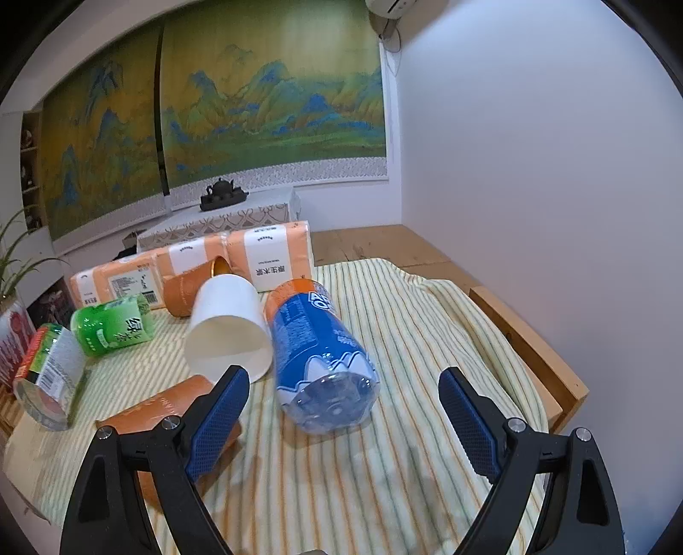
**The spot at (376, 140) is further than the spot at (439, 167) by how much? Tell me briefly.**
Roughly 35.6 cm farther from the camera.

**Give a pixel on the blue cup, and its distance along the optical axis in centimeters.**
I don't see any blue cup in this image.

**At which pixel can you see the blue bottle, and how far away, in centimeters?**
(318, 354), 15.1 cm

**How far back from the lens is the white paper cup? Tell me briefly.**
18.6 cm, roughly.

